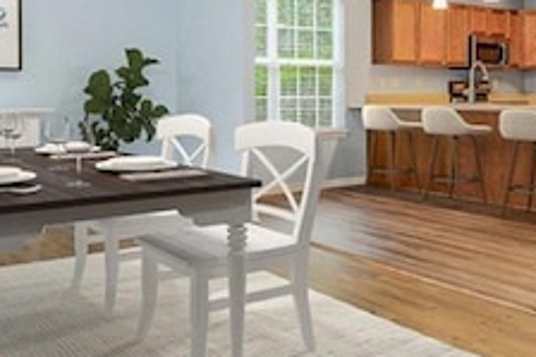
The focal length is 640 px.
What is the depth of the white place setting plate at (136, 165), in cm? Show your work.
Endpoints: (95, 164), (177, 164)
Real size ≈ 32.2 cm
Size in the image = 177 - 95 = 82 px
Distance = focal length * real size / size in the image = 640 * 32.2 / 82 = 251.3 cm
